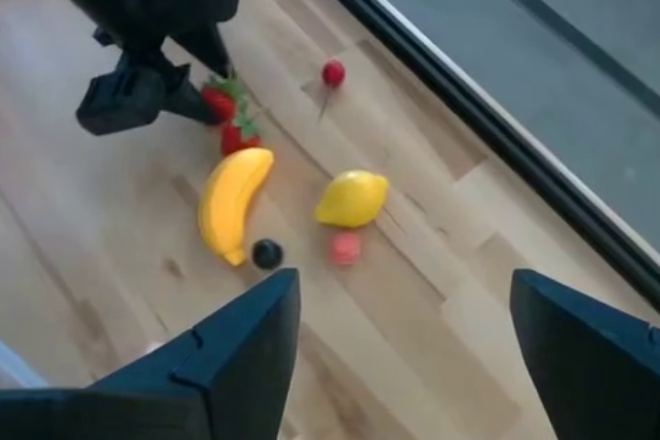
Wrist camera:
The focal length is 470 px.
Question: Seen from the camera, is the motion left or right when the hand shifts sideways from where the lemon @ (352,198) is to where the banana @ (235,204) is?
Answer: left

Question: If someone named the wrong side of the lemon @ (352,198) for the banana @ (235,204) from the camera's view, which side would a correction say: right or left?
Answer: left

